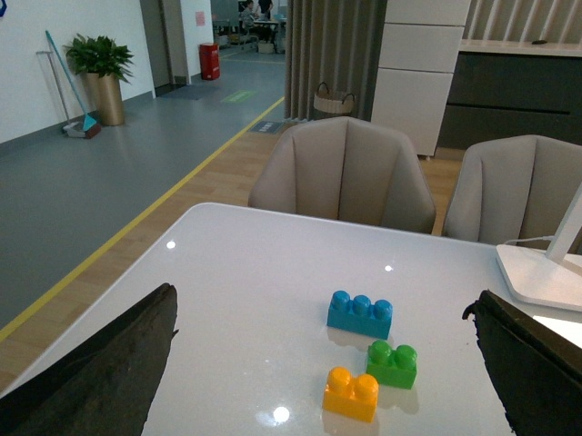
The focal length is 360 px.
The side of the gripper that the yellow block is on is the right.
The vertical component of the yellow block's offset from the gripper axis, in the wrist image, is 32 cm down.
